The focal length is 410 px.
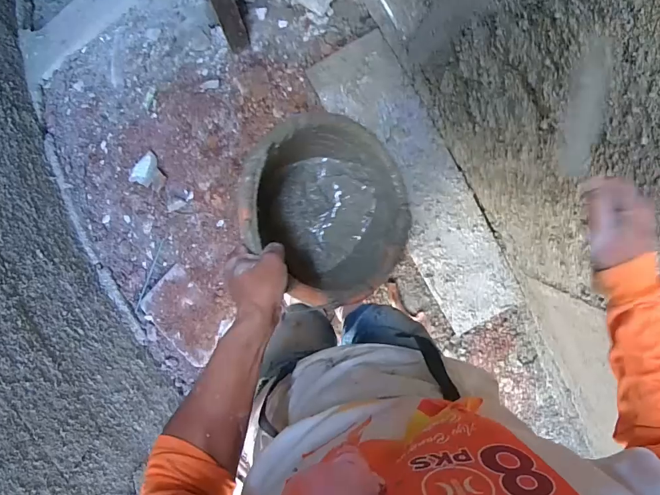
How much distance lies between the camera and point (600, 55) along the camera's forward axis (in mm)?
385

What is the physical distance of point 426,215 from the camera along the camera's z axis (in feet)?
3.901

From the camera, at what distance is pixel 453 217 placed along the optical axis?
1178mm

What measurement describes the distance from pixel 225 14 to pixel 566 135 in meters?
0.929

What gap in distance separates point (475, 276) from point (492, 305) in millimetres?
113

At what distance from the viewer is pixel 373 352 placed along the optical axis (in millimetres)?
546

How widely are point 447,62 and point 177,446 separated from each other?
2.790 ft

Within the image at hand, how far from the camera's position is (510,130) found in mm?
721

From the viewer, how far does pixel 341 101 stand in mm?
1142

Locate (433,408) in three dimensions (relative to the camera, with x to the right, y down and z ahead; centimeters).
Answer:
(8.3, 13.6, 31.8)

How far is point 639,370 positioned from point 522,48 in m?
0.502

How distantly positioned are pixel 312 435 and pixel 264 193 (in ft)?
1.245

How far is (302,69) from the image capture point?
1.147 metres

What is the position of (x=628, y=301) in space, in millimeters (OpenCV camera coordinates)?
(268, 47, 299)

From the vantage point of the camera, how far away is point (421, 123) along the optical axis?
1.127 meters

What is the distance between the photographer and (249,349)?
15.32 inches

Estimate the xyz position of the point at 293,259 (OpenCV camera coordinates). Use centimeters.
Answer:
(-5.5, 1.7, 61.7)

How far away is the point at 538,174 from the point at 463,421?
0.598 metres
